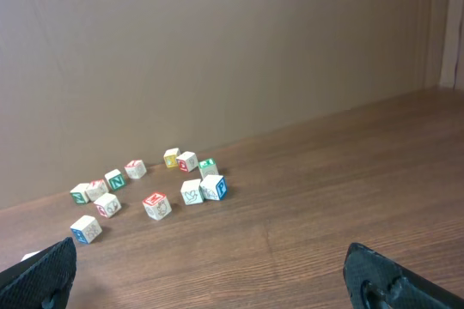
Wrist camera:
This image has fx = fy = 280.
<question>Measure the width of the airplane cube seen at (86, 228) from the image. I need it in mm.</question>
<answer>Close to 43 millimetres.</answer>
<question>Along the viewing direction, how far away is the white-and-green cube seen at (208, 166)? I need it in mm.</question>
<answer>Maybe 501 millimetres.</answer>
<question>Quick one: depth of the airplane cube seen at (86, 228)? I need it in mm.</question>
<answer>Around 433 millimetres.</answer>
